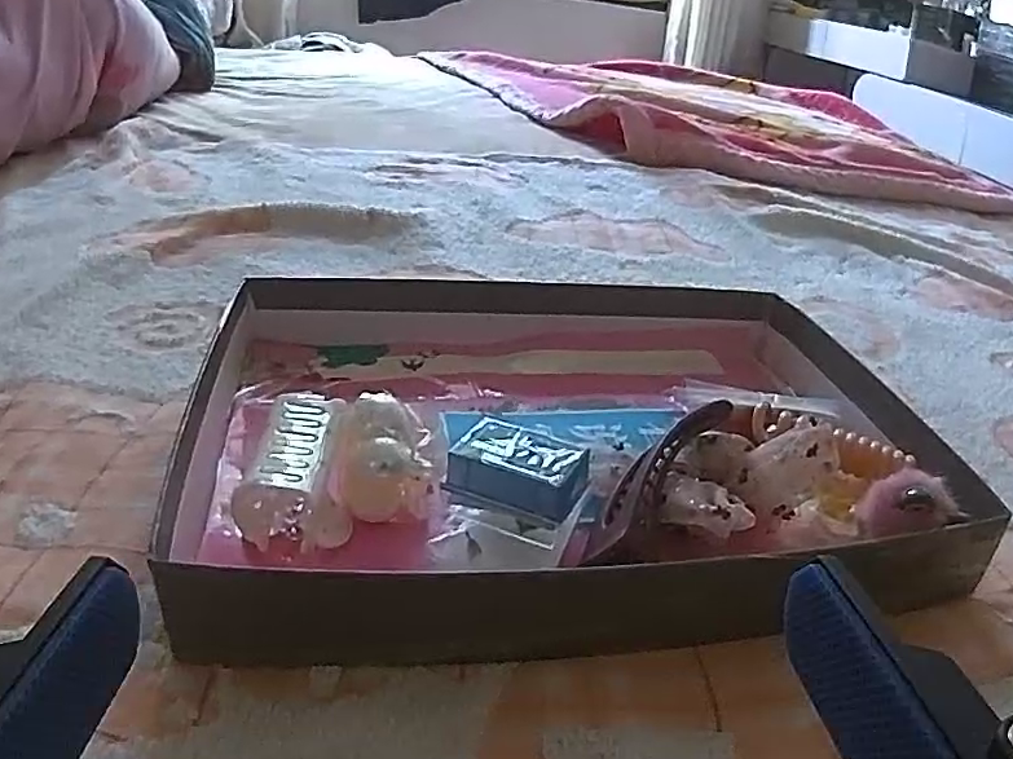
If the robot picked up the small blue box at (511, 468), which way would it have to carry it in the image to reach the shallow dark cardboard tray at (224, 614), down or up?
down

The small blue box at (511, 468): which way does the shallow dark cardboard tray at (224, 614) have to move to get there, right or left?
right

